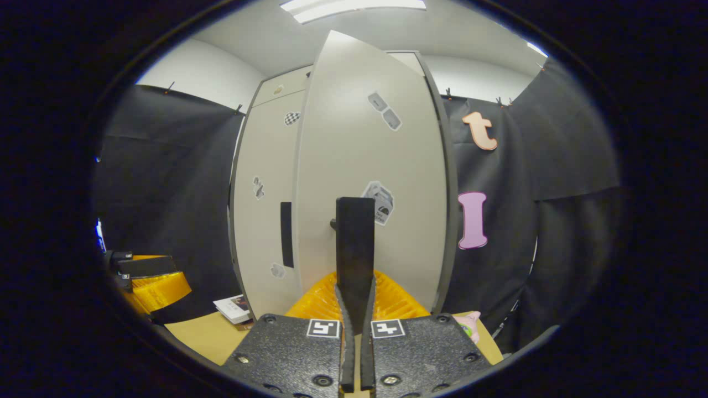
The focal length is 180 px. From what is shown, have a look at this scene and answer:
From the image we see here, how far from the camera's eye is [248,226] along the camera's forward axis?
0.378 m

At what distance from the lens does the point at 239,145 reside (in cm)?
40.6

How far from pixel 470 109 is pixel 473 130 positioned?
175 mm

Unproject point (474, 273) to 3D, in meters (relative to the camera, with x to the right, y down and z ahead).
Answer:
(0.602, 0.403, 0.676)

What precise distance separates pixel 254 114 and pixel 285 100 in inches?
4.62

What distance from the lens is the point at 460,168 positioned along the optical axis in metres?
0.724

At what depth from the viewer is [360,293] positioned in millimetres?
108

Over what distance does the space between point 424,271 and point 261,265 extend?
0.361m

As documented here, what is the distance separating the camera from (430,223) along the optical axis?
0.249 metres

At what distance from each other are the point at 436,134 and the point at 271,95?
18.35 inches

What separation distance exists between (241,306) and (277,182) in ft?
2.067

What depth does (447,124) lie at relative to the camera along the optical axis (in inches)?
10.22

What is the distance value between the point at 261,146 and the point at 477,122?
39.39 inches

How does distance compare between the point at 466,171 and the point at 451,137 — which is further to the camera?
the point at 466,171

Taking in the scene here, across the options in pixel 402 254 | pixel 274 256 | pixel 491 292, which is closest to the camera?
pixel 402 254

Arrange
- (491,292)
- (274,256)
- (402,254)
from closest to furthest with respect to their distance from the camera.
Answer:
(402,254)
(274,256)
(491,292)

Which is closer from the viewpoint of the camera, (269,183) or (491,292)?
(269,183)

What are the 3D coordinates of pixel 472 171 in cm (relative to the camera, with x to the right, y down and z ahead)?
(56.3, -17.3, 70.4)

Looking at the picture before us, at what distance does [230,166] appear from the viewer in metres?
0.932

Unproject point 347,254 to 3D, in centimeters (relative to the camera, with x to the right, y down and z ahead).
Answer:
(-0.5, 3.6, 10.6)

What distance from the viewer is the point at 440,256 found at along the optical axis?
25.3cm

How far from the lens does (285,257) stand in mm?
315
